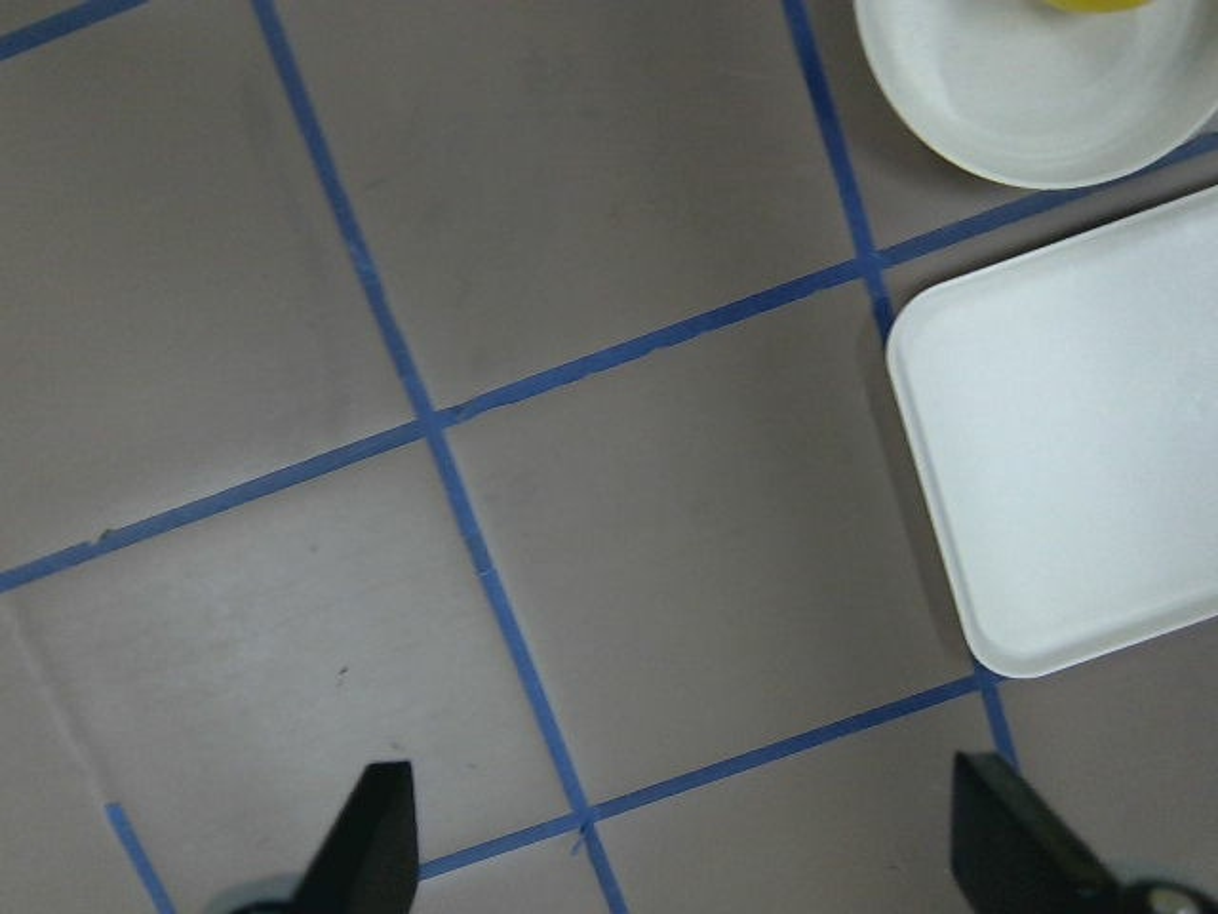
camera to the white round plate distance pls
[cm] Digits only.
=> 43.4
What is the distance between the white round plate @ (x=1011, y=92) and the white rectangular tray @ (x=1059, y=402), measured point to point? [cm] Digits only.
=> 15.9
